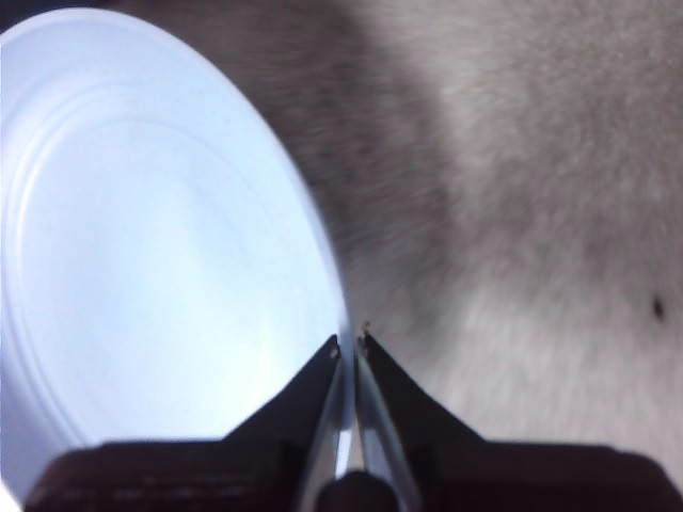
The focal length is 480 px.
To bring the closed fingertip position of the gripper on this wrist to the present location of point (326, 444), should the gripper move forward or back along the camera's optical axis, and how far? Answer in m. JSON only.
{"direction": "back", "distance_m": 0.029}

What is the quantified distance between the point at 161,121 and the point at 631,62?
0.139 metres

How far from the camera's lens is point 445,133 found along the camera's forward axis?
14.5 cm

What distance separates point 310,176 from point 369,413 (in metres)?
0.097

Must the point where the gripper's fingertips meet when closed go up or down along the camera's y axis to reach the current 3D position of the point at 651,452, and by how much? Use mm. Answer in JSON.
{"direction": "down", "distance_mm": 26}

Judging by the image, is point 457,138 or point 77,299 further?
point 77,299

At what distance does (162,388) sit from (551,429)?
0.140 meters

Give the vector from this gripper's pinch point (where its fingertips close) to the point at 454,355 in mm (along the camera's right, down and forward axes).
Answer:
(34, 4, 37)

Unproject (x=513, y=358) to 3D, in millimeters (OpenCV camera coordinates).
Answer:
(51, 32, 150)

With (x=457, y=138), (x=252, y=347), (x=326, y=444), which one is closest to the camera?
(x=326, y=444)

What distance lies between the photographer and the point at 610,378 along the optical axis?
0.136 m

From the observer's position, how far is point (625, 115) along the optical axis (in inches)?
4.73

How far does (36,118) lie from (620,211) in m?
0.197

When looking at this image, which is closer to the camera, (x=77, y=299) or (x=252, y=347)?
(x=252, y=347)

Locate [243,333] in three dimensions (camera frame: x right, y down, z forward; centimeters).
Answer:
(-3.7, 2.8, 16.8)

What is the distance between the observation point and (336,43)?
0.158 meters

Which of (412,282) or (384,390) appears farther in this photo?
(412,282)

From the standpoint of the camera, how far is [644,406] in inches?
5.24

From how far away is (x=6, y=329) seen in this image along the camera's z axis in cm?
21.0

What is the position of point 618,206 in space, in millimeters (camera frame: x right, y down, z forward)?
(70, -13, 126)

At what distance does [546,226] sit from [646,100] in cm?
3.9

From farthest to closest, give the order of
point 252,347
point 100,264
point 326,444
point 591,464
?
point 100,264, point 252,347, point 326,444, point 591,464

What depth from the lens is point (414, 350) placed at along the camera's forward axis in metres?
0.169

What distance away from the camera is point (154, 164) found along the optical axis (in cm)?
17.0

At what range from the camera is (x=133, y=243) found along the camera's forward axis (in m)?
0.182

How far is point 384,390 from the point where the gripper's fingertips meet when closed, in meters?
0.027

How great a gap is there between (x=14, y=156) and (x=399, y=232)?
15.3 cm
